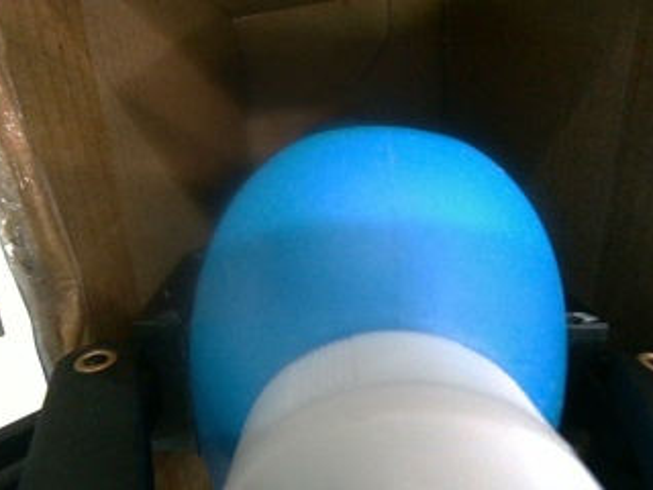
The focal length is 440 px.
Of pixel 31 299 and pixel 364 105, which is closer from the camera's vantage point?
pixel 31 299

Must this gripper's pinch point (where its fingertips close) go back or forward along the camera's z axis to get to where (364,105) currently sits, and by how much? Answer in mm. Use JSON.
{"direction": "forward", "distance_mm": 91}

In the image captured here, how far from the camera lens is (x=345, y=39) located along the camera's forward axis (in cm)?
19.6

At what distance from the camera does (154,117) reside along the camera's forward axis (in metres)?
0.088

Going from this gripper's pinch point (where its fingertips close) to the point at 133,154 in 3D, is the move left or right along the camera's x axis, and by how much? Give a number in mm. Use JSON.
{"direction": "left", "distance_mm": 39}

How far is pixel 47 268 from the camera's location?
2.39 inches

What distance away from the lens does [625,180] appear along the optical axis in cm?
7.9

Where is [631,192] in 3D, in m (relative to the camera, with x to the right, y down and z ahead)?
(0.052, -0.009, 0.077)

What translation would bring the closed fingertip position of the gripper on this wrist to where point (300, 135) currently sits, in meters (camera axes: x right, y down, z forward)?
(-0.016, -0.059, 0.095)

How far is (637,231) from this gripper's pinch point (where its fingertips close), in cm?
6.2

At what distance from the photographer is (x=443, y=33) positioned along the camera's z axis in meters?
0.189

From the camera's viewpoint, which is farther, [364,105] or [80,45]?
[364,105]

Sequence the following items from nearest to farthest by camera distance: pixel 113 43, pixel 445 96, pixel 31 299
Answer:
pixel 31 299 < pixel 113 43 < pixel 445 96

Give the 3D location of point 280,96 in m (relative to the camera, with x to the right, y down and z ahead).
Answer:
(-0.021, -0.068, 0.203)

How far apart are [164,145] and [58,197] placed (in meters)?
0.034

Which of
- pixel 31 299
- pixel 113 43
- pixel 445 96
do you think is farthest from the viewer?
pixel 445 96

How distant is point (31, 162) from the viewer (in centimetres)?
5.7

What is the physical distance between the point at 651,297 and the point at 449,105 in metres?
0.138

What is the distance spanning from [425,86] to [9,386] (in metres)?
0.310

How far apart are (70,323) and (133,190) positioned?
0.027 meters

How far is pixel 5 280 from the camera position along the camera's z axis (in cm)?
25.6

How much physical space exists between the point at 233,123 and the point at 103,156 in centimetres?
10.9

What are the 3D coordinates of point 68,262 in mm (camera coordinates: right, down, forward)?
(-39, 3, 64)

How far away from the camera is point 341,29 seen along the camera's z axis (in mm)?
194

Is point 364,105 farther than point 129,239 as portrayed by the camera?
Yes

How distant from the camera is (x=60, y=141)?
0.209 ft

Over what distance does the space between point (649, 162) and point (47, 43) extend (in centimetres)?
9.4
